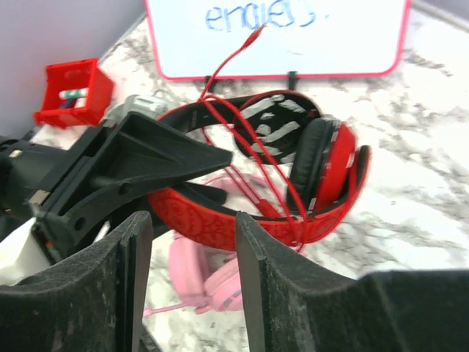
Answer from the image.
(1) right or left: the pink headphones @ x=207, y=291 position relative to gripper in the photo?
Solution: Right.
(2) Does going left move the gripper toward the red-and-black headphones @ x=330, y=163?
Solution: No.
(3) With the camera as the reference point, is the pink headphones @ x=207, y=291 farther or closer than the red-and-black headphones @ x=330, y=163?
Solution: Farther.
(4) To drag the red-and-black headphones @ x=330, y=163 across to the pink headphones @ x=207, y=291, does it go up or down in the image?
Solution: Down.
